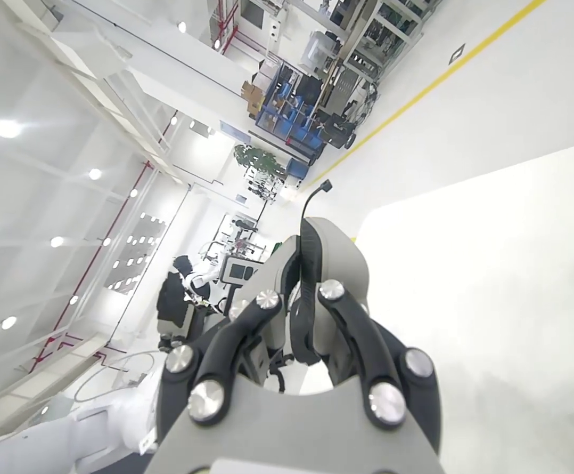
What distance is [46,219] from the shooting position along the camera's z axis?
4.825m

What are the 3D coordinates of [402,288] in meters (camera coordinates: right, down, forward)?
(0.201, 0.088, 0.400)

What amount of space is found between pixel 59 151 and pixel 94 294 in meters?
3.783

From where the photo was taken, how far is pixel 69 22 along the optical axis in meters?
3.816

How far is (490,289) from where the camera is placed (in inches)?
10.64

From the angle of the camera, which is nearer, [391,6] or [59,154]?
[391,6]

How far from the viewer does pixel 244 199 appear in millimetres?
7096

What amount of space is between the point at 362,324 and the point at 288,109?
539.0 centimetres

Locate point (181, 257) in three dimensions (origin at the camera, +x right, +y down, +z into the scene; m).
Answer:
(-1.239, 0.236, 2.870)

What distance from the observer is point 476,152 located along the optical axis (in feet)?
4.168

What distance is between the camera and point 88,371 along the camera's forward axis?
6.124m

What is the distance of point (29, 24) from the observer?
3700 mm

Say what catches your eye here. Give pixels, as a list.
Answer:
- black zip tie [325,186]

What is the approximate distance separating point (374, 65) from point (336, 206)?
245.0cm

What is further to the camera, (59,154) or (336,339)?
(59,154)

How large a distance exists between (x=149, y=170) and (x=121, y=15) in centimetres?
354.3

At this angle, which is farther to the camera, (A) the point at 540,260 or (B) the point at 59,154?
(B) the point at 59,154

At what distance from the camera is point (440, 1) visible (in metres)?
2.585
